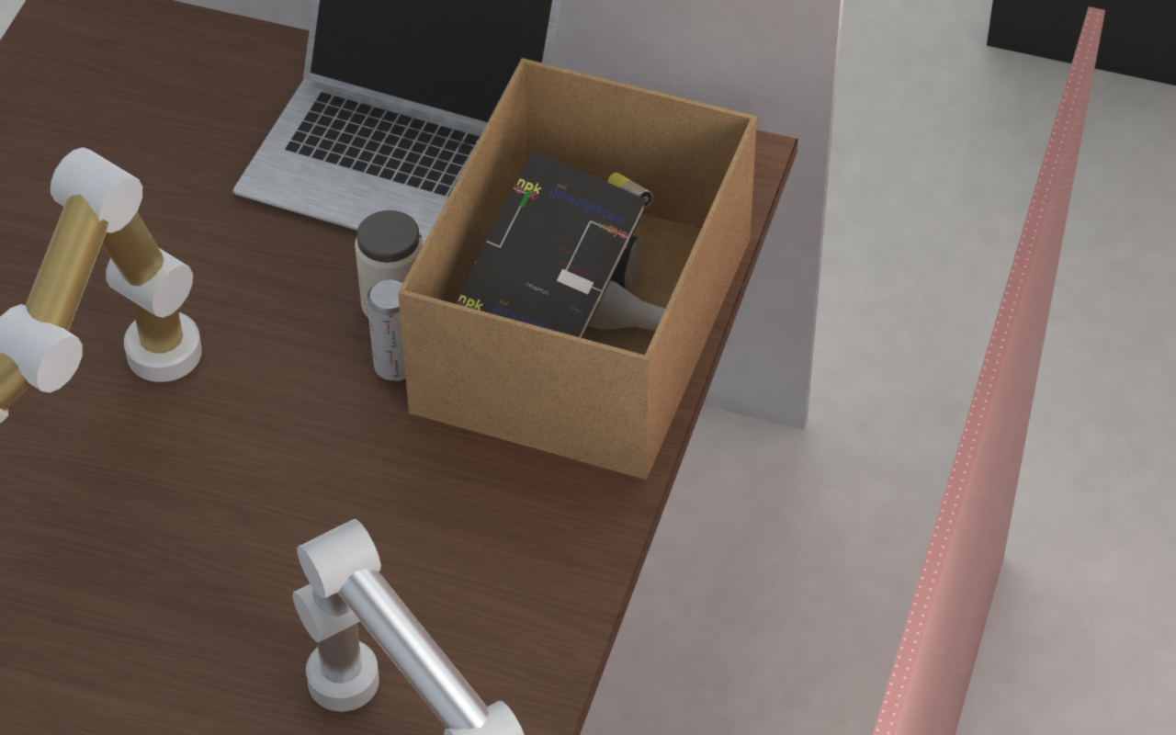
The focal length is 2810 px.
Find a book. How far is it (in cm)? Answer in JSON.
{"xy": [553, 247], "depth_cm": 330.9}
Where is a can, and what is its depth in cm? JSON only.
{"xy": [386, 330], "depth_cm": 330.6}
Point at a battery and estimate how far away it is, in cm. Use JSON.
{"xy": [630, 186], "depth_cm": 336.8}
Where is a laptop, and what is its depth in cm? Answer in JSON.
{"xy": [392, 106], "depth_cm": 366.2}
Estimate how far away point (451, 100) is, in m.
3.636
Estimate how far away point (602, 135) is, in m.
3.467
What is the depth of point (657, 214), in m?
3.542
